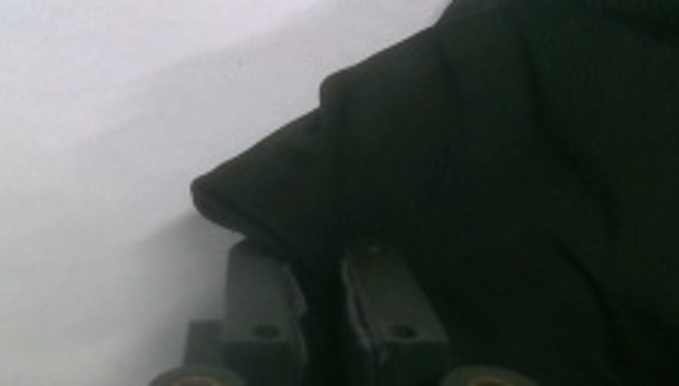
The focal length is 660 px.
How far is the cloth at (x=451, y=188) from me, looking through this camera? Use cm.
12.5 cm
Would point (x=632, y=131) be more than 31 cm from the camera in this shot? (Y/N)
N
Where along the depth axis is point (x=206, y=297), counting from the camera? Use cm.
11.5 cm
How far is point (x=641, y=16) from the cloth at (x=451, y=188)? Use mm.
79 mm
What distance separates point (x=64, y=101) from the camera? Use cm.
11.2 cm
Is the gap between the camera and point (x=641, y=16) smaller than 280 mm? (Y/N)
Y
